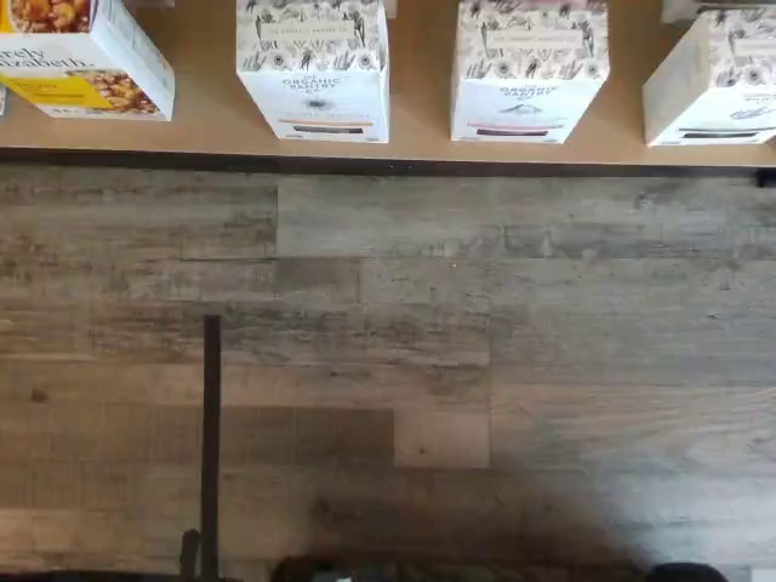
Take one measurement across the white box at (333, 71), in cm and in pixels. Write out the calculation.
Actual span ≈ 12.4 cm
Edge pixels: (238, 71), (388, 71)
Span in pixels = 388 - 238 = 150 px
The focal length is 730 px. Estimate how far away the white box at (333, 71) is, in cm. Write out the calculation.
Depth = focal length * actual span / span in pixels = 730 * 12.4 / 150 = 60.3 cm
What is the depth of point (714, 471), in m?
0.80
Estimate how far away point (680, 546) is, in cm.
79.7
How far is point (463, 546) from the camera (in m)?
0.80
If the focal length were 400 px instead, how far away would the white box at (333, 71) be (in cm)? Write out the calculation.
Depth = focal length * actual span / span in pixels = 400 * 12.4 / 150 = 33.1 cm
